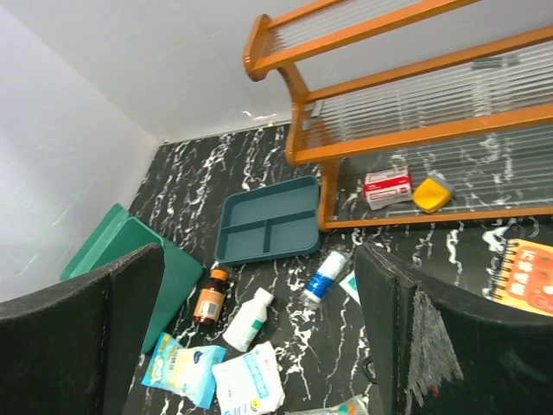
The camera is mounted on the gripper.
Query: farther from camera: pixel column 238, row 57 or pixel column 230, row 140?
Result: Pixel column 230, row 140
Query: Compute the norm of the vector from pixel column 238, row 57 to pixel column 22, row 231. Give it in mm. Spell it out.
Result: Six hundred sixteen millimetres
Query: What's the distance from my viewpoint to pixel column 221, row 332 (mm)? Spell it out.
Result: Six hundred millimetres
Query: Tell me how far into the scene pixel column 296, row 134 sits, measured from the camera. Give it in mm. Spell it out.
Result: Five hundred eight millimetres
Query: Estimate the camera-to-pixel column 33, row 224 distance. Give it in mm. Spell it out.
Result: Seven hundred seventy-six millimetres
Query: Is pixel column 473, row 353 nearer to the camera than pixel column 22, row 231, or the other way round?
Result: Pixel column 473, row 353
